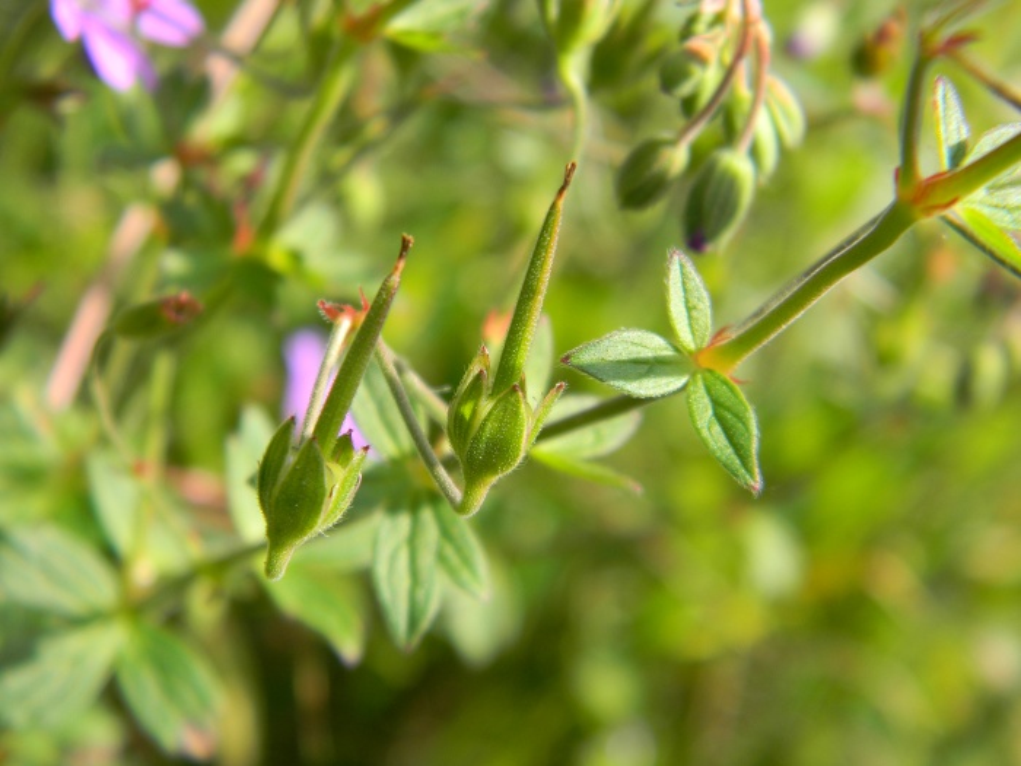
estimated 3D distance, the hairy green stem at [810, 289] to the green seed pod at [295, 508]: 3.6 centimetres.
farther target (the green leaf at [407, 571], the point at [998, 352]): The point at [998, 352].
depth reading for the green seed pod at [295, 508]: 11.8 centimetres.
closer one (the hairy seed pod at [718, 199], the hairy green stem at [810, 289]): The hairy green stem.
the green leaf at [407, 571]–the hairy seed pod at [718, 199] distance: 3.7 centimetres.
